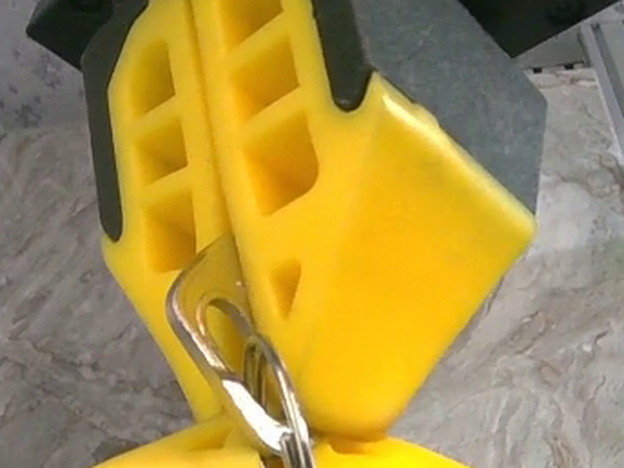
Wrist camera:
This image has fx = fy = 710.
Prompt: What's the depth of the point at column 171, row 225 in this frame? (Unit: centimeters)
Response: 10.0 cm from the camera.

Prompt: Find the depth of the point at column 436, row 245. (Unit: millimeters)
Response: 84 mm from the camera.

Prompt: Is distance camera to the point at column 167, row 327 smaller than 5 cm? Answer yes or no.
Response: no

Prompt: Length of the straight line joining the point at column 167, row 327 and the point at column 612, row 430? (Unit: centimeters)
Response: Straight line: 38.9 cm.

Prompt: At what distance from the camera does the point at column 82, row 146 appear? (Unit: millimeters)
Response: It's roughly 753 mm from the lens.

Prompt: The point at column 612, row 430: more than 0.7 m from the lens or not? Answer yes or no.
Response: no

